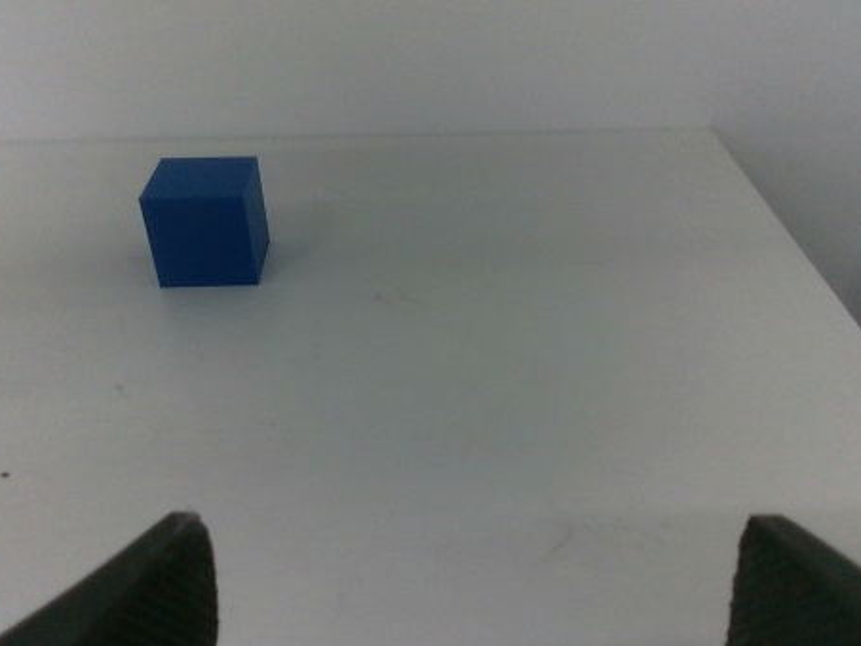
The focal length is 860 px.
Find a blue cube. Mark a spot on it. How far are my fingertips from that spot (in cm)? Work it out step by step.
Where the fingertips would meet: at (479, 569), depth ≈ 11.9 cm
Blue cube: at (200, 200), depth ≈ 42.6 cm
Ahead = object depth − fingertip depth = 42.6 − 11.9 = 30.7 cm
Right of the fingertips ≈ -12.1 cm
Down from the fingertips ≈ -10.1 cm
Total distance = √(ahead² + right² + down²) = √(30.7² + (-12.1)² + (-10.1)²) = 34.5 cm
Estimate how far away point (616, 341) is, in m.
0.415
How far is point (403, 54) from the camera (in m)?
0.601
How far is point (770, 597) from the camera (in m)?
0.107
